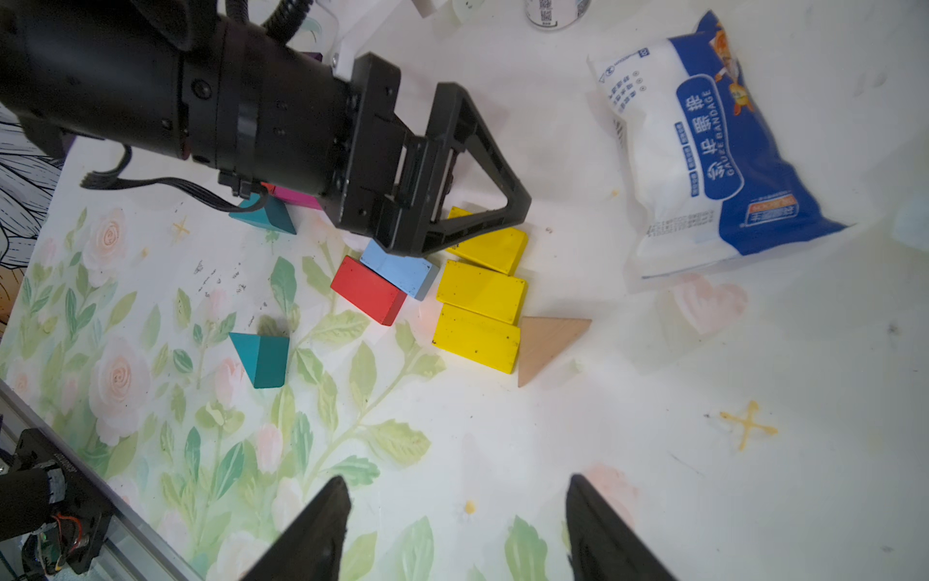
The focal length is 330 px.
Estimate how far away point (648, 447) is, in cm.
19.7
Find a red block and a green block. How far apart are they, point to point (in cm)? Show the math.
Red block: pixel (359, 283), depth ≈ 26.6 cm
Green block: pixel (262, 352), depth ≈ 27.4 cm
Offset across the image ≈ 10.0 cm
Depth offset = 27.4 - 26.6 = 0.8 cm
Total distance = √(offset across the image² + depth offset²) = √(10.0² + 0.8²) = 10.0 cm
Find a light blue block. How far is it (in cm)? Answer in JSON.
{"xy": [411, 273], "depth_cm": 25.1}
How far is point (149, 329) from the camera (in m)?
0.366
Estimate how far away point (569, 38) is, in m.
0.248
